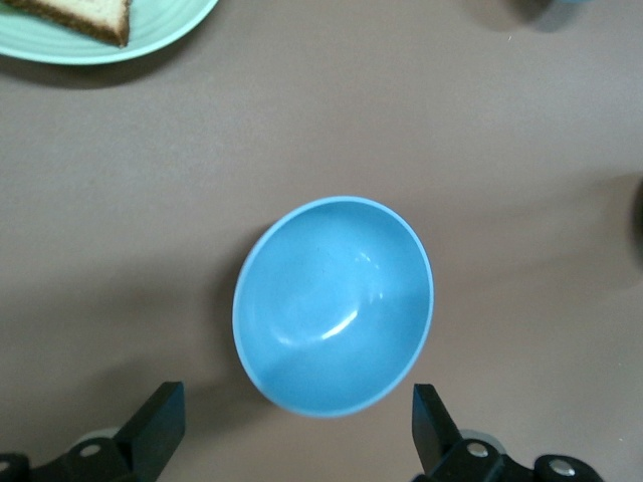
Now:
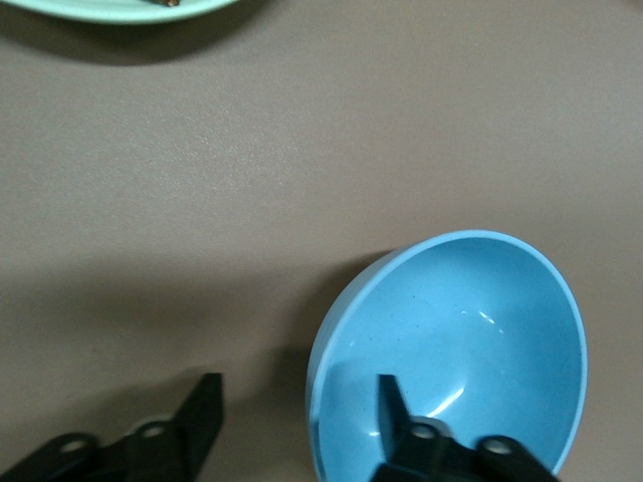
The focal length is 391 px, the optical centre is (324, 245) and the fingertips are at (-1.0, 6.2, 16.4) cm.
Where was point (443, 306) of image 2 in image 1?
[341, 255]
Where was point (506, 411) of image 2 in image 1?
[385, 325]
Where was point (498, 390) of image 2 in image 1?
[381, 312]
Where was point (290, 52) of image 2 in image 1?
[214, 73]
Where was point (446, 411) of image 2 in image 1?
[345, 329]
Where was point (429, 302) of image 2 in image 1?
[330, 253]
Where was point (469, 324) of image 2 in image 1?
[361, 269]
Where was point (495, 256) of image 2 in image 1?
[368, 217]
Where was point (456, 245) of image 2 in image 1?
[341, 207]
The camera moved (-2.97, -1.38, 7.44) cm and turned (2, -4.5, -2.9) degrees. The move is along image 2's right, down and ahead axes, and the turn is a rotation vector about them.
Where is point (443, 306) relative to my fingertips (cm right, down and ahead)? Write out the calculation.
Same point in image 1: (341, 255)
Lens distortion: small
Without the rotation = (341, 255) rotated by (-2, 4.5, 2.9) degrees = (371, 270)
Disparity in x = 371 - 443 = -72 px
Pixels from centre = 371 - 324 = 47 px
Depth = (focal length * move right - pixels from centre * move ahead) / disparity = (391 * (-2.97) - 47 * 7.44) / (-72) = (-1161.27 - 349.68) / (-72) = -1510.95 / (-72) = 21.0 cm
Right of the camera = (x - centre x) * depth / focal length = (443 - 324) * 21.0 / 391 = 6.4 cm
Down from the camera = (y - centre y) * depth / focal length = (306 - 245) * 21.0 / 391 = 3.3 cm
Offset = (right, down, depth) - fingertips = (6.4, 3.3, 21.0) - (-1.0, 6.2, 16.4) = (7.4, -2.9, 4.6) cm
Is that point where the fingertips would close? no
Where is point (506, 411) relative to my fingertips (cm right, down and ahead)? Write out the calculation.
Same point in image 1: (385, 325)
Lens distortion: small
Without the rotation = (385, 325) rotated by (-2, 4.5, 2.9) degrees = (413, 345)
Disparity in x = 413 - 506 = -93 px
Pixels from centre = 413 - 324 = 89 px
Depth = (focal length * move right - pixels from centre * move ahead) / disparity = (391 * (-2.97) - 89 * 7.44) / (-93) = (-1161.27 - 662.16) / (-93) = -1823.43 / (-93) = 19.6 cm
Right of the camera = (x - centre x) * depth / focal length = (506 - 324) * 19.6 / 391 = 9.1 cm
Down from the camera = (y - centre y) * depth / focal length = (411 - 245) * 19.6 / 391 = 8.3 cm
Offset = (right, down, depth) - fingertips = (9.1, 8.3, 19.6) - (-1.0, 6.2, 16.4) = (10.1, 2.1, 3.2) cm
Is that point where the fingertips would close? no
